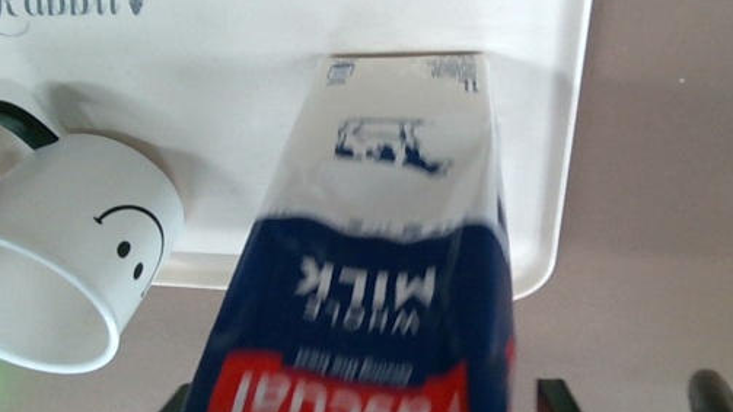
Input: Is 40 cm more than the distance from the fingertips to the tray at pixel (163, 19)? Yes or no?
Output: Yes
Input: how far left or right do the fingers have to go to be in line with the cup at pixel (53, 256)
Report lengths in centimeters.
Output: 13.5 cm to the left
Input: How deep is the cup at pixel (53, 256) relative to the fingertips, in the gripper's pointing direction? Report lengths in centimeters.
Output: 6.9 cm
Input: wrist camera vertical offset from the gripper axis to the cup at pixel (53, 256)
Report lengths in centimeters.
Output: 2.3 cm up
